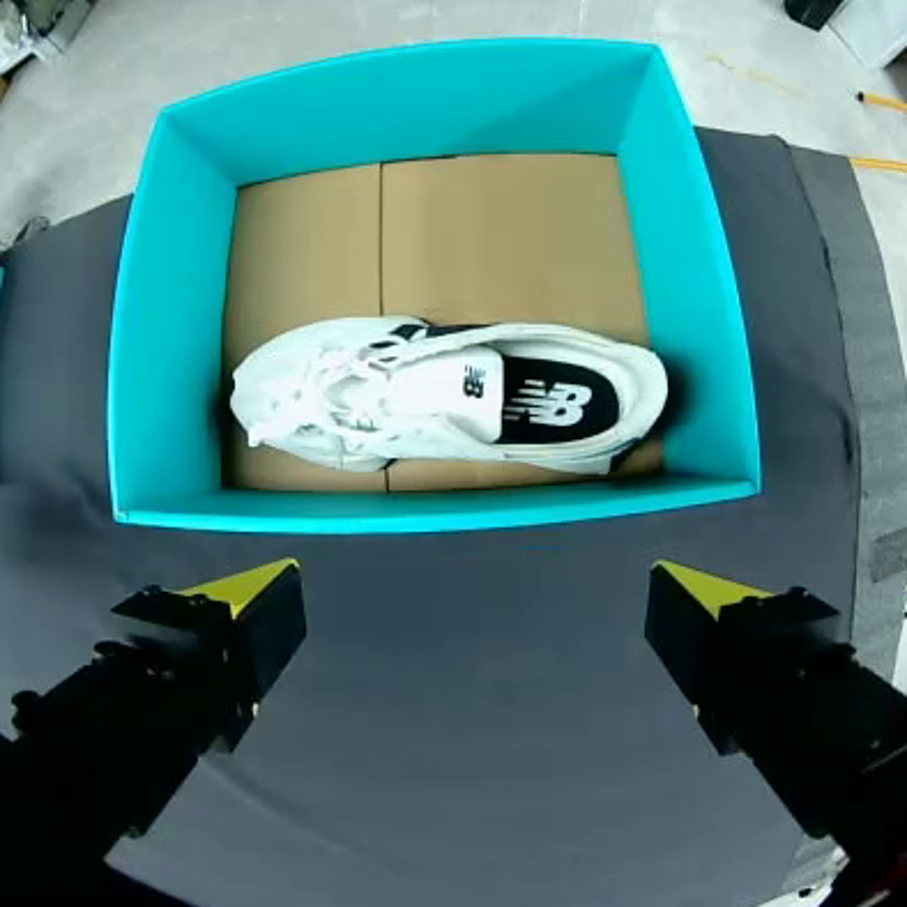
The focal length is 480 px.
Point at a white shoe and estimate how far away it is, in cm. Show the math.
Position in the image: (341, 392)
Edges: (448, 457), (449, 328)
Apparent size = sqrt((449 - 448)**2 + (457 - 328)**2) = 129 px
Real size ~ 7.3 cm
Distance from the camera = focal length * real size / apparent size = 480 * 7.3 / 129 = 27.2 cm
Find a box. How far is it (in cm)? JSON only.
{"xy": [383, 109], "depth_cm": 31.3}
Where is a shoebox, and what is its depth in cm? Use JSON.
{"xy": [500, 178], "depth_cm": 38.3}
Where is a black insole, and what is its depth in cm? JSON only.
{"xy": [558, 401], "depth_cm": 31.3}
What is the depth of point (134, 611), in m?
0.06
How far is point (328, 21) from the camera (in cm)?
133.2
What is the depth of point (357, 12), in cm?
133.2
